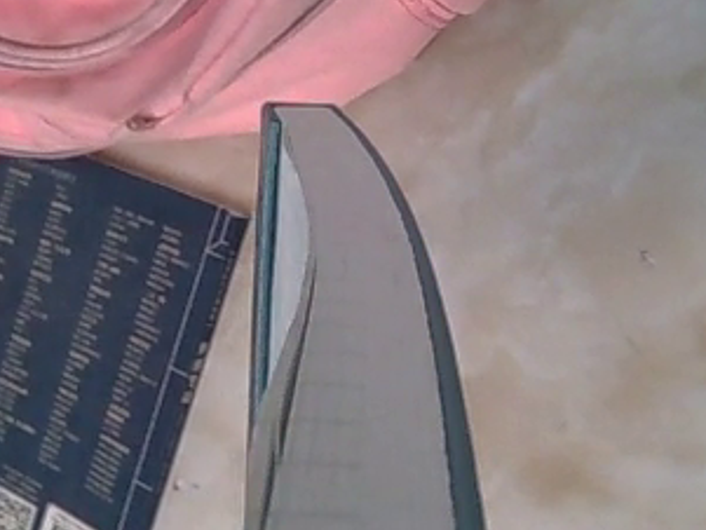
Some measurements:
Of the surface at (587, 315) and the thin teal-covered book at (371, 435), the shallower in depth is the thin teal-covered book at (371, 435).
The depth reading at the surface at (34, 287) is 40.5 cm.
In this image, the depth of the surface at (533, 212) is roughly 31.2 cm.
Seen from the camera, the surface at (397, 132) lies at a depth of 34.0 cm.
